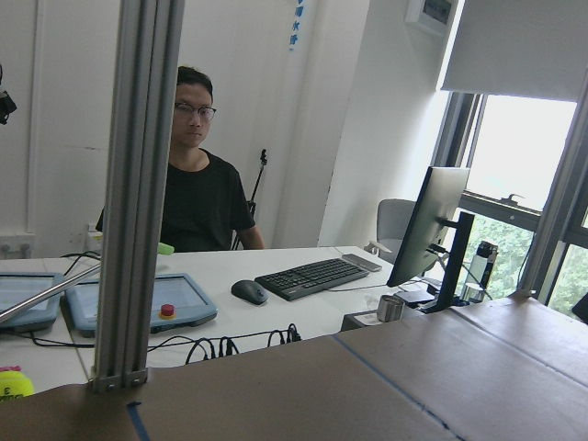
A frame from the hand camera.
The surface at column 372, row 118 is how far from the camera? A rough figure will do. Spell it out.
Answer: Two hundred fifty-two centimetres.
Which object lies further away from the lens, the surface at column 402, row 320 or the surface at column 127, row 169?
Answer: The surface at column 402, row 320.
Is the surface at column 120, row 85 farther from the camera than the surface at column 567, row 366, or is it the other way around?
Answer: The surface at column 567, row 366.
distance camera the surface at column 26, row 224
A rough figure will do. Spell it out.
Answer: Two hundred fifteen centimetres.
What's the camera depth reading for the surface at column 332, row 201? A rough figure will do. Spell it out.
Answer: Two hundred fifty centimetres.
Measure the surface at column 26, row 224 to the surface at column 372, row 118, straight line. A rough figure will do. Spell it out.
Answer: One hundred ninety-five centimetres.
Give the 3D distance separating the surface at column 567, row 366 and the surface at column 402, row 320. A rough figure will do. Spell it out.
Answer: Thirty-eight centimetres.
